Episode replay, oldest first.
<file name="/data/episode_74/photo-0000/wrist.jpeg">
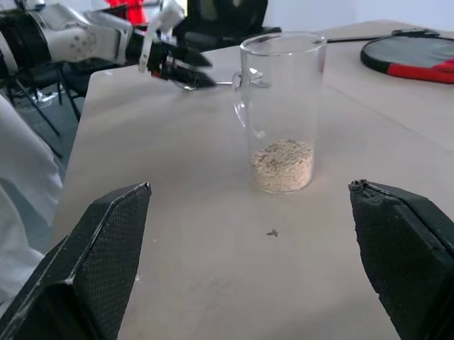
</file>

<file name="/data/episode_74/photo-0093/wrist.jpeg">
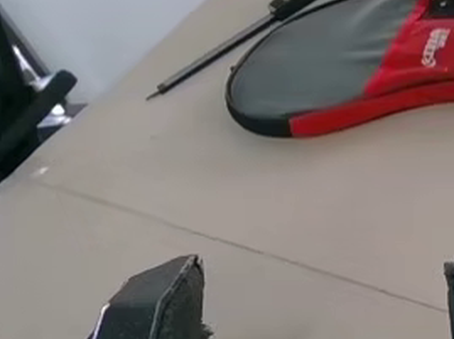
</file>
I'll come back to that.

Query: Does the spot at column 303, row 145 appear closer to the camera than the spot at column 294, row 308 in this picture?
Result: No
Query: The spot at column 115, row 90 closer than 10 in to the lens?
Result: No
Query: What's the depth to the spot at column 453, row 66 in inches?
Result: About 16.3 in
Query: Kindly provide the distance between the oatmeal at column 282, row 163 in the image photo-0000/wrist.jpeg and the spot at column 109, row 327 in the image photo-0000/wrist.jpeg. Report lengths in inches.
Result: About 7.5 in
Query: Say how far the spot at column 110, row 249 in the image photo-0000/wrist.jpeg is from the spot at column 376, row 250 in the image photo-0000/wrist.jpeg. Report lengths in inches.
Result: About 2.9 in
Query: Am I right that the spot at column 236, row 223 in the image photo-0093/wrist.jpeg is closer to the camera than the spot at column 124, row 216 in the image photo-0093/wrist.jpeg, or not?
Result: Yes
